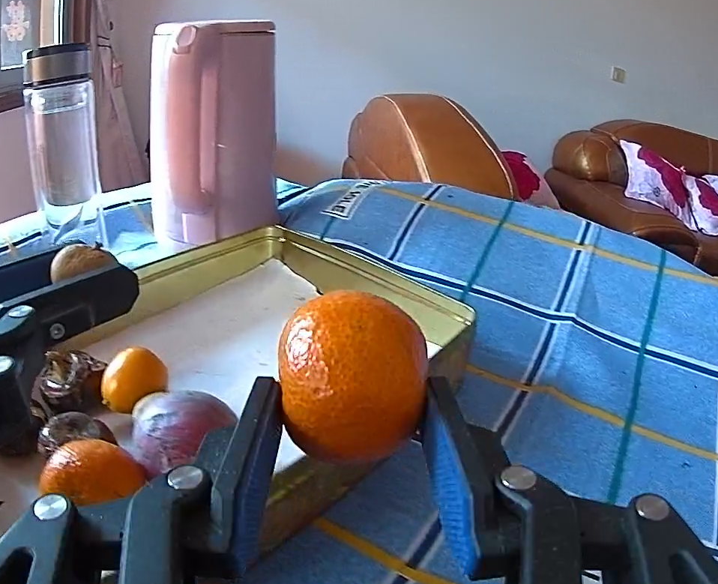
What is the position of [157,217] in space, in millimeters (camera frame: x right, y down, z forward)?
(-212, -77, 447)

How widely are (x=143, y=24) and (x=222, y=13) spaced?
1.506 ft

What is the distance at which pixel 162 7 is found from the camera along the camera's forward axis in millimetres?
1978

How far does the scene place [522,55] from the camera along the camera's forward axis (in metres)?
2.239

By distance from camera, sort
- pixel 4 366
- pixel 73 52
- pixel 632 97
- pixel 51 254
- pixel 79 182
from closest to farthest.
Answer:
pixel 4 366 < pixel 51 254 < pixel 73 52 < pixel 79 182 < pixel 632 97

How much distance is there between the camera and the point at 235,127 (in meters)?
0.392

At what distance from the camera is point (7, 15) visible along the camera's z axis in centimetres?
123.7

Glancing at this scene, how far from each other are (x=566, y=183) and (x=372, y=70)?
1205 mm

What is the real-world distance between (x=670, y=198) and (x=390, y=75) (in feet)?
5.322

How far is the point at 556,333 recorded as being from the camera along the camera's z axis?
1.082 feet

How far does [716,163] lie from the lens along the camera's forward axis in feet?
7.351

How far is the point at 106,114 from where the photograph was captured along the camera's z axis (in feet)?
6.248

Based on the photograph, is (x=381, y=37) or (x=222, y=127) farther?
(x=381, y=37)

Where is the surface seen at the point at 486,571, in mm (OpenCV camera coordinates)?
(22, 47, 65)

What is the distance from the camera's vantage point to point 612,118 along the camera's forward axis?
7.914 feet

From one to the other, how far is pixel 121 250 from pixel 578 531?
47.0 cm

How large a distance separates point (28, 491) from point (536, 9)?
2827 millimetres

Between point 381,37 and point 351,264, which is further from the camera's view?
point 381,37

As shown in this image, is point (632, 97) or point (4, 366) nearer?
point (4, 366)

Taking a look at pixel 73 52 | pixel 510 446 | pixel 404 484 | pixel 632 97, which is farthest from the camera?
pixel 632 97

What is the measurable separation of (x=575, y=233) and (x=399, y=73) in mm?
2201

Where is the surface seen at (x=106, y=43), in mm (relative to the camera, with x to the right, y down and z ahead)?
(-1249, -1223, 1783)

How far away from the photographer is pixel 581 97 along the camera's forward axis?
235.4 cm
